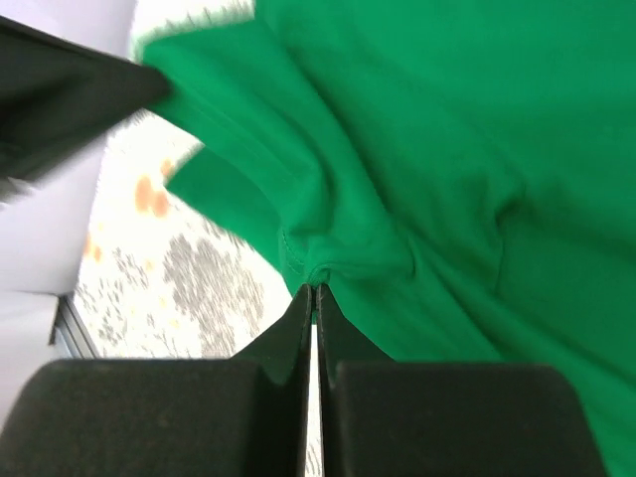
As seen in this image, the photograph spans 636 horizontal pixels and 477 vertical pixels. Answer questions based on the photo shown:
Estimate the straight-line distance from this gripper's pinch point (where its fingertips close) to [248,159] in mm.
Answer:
74

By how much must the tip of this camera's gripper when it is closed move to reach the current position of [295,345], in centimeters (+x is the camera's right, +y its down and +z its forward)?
(-0.4, 0.4, -6.2)

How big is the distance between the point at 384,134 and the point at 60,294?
1.860 feet

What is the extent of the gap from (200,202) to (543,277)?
22.6 cm

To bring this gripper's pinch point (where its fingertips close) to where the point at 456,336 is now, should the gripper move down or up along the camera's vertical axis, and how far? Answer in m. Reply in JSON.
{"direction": "down", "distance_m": 0.024}

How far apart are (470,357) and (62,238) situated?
557 mm

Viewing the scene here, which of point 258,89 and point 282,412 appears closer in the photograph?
point 282,412

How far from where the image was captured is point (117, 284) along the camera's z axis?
45.8 cm

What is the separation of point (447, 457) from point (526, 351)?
0.17m

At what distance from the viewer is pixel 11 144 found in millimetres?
150

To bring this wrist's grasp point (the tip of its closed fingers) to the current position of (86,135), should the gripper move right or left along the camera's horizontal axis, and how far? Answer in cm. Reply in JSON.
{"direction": "left", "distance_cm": 9.7}

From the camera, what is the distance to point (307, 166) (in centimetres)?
16.4

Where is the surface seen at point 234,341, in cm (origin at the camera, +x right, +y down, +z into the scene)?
(-6.8, 7.9, 31.4)

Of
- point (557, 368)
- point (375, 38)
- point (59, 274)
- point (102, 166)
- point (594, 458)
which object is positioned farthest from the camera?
point (59, 274)

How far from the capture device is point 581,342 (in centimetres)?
15.7

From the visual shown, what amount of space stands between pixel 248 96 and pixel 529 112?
12.4 cm

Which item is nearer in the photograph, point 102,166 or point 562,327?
point 562,327

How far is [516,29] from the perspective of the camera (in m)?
0.17

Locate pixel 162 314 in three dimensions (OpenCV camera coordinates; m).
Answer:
(-0.156, 0.072, 0.390)

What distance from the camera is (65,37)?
1.422 feet

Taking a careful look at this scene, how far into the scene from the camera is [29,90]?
153 mm

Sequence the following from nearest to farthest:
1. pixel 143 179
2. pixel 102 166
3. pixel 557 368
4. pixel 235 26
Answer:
pixel 557 368, pixel 235 26, pixel 143 179, pixel 102 166

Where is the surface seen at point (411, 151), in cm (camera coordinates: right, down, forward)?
(4.9, -4.8, 20.6)

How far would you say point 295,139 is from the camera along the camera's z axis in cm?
16.8

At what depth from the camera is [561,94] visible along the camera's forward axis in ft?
0.53

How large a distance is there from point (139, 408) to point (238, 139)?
0.17 metres

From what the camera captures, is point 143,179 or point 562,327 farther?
point 143,179
